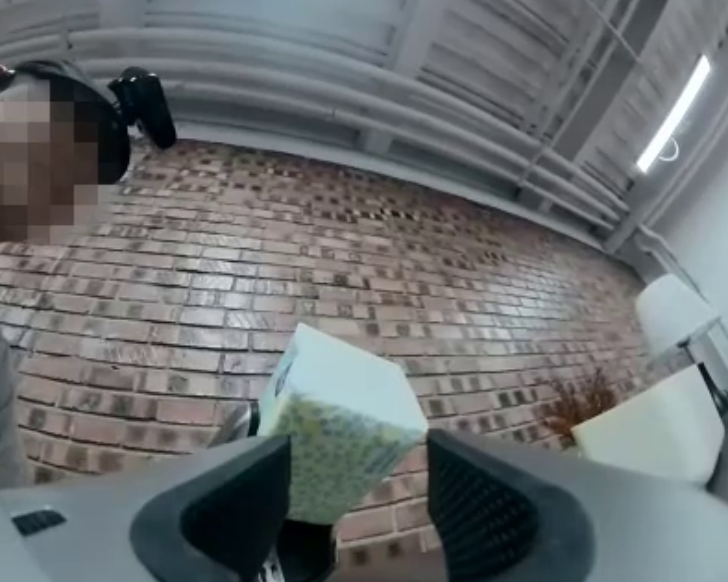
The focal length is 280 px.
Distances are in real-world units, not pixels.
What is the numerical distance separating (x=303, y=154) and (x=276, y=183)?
40.4 cm

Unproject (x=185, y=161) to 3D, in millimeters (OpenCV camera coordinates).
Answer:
(-773, -574, 1031)

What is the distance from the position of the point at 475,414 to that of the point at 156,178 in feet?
4.532

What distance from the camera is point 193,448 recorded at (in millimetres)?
428

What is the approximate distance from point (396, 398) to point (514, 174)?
7.163 feet

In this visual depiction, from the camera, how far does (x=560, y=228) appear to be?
2238mm

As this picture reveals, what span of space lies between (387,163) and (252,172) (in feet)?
2.963

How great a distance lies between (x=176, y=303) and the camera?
60.9 cm

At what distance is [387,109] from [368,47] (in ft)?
1.781

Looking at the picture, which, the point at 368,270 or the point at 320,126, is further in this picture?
the point at 320,126

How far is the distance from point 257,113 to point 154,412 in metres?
1.894

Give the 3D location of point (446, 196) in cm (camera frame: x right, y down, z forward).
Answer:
(50.8, -58.2, 165.1)

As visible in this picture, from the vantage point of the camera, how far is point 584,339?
1.154 metres

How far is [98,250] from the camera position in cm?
61.4

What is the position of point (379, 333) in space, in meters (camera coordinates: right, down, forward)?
(0.044, 0.118, 0.766)

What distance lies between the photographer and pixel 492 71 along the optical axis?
1605mm

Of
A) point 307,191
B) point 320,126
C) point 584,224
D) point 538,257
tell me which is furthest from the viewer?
point 584,224

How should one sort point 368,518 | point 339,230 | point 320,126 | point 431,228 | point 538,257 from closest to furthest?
point 368,518 → point 339,230 → point 431,228 → point 538,257 → point 320,126

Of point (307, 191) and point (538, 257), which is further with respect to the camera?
point (538, 257)

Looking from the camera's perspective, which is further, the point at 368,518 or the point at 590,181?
the point at 590,181

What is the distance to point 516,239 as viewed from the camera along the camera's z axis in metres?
1.607

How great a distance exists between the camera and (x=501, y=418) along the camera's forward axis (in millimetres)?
704

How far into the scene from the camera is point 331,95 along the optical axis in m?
1.283
